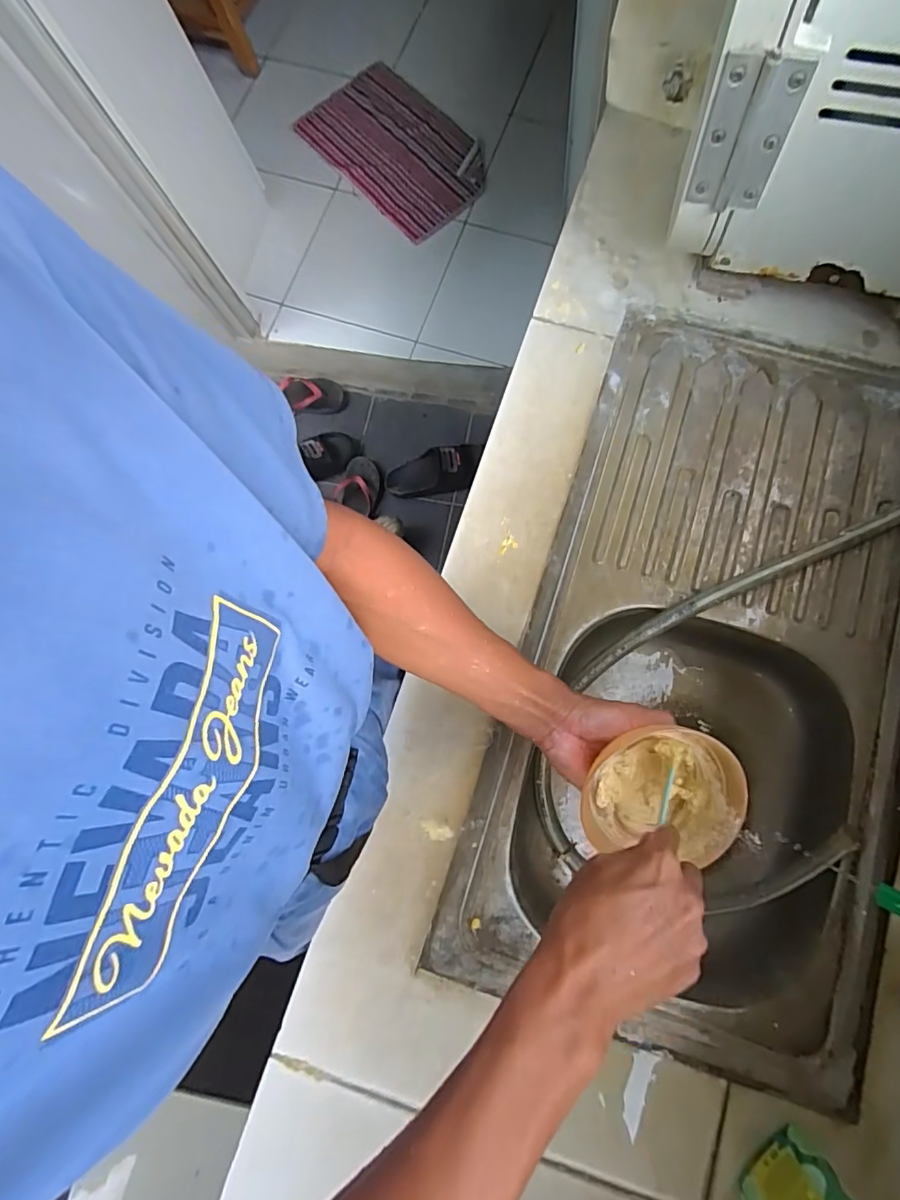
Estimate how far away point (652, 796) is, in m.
0.422
